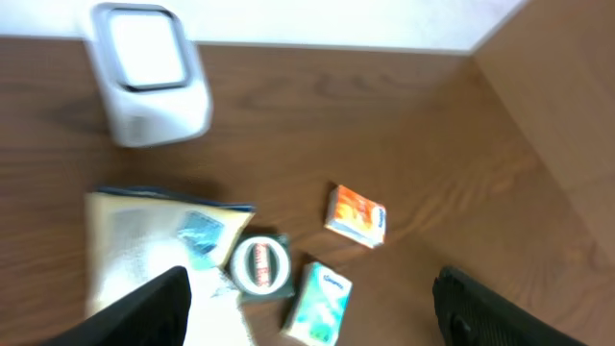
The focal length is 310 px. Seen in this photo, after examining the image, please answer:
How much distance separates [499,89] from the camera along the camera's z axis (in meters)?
0.781

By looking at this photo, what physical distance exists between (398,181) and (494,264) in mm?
210

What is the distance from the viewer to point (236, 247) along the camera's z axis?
0.971 feet

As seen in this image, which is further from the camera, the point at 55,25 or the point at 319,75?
the point at 319,75

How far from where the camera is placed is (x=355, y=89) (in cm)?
53.1

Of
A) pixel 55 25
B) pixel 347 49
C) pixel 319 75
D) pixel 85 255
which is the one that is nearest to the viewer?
pixel 85 255

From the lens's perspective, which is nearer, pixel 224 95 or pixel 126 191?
pixel 126 191

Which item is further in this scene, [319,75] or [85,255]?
[319,75]

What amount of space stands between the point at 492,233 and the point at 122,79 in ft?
1.883

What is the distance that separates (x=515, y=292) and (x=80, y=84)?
2.153 ft

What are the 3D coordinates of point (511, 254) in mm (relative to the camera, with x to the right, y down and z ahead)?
(346, 138, 530)

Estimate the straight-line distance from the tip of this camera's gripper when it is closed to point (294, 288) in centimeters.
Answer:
25.1

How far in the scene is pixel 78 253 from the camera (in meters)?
0.261

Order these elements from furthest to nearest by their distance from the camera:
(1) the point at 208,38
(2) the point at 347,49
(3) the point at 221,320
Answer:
(2) the point at 347,49, (1) the point at 208,38, (3) the point at 221,320

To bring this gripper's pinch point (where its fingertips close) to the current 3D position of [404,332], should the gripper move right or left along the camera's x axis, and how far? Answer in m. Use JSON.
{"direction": "right", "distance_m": 0.114}

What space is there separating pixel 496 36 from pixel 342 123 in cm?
56.4

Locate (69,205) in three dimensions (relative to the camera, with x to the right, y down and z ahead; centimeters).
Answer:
(-21.2, 2.8, 27.3)

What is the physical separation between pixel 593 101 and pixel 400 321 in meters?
0.638

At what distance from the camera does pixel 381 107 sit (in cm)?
54.1

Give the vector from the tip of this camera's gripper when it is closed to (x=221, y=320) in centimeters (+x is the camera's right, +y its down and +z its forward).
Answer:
(-6.7, 7.9, 14.4)

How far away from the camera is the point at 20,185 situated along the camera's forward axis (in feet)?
0.863

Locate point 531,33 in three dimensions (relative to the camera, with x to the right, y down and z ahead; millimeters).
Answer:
(506, -321, 703)

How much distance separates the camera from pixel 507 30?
0.741m

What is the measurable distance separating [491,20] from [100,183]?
0.800 metres

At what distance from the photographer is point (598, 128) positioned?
2.107ft

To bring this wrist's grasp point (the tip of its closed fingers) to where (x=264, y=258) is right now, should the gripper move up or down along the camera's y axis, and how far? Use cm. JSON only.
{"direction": "down", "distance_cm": 4.8}

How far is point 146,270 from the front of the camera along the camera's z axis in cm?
22.9
